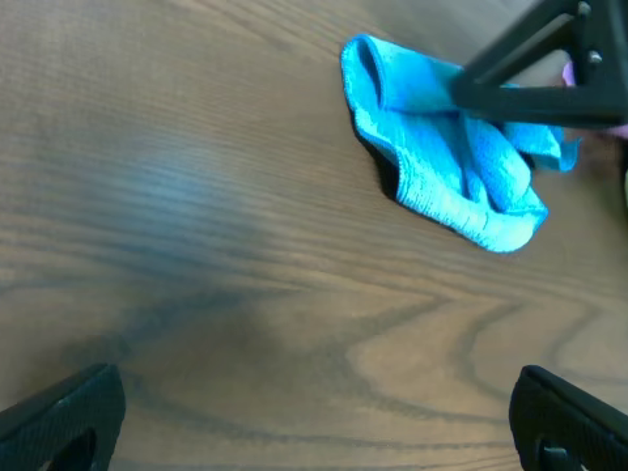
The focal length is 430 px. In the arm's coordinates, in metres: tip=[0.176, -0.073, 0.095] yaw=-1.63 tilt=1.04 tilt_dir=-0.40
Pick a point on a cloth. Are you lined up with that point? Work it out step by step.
Cloth: at (454, 151)
Going straight down, the gripper lands at: (181, 421)
Offset right in the picture ≈ 0.188 m
Offset up in the picture ≈ 0.213 m
Picture right, in the arm's axes = (cos(yaw), sin(yaw)) = (cos(-1.63), sin(-1.63)) = (-0.059, -0.998)
Picture up, in the arm's axes = (-sin(yaw), cos(yaw)) = (0.998, -0.059)
Move = offset right * picture right + offset up * picture up = 0.188 * (-0.059, -0.998) + 0.213 * (0.998, -0.059) = (0.201, -0.200) m
Target = tip + move = (0.176, -0.073) + (0.201, -0.200) = (0.377, -0.273) m
Length of the move = sqrt(0.201^2 + (-0.200)^2) = 0.284 m
Lined up (within 0.02 m)? 0.284 >= 0.02, so no
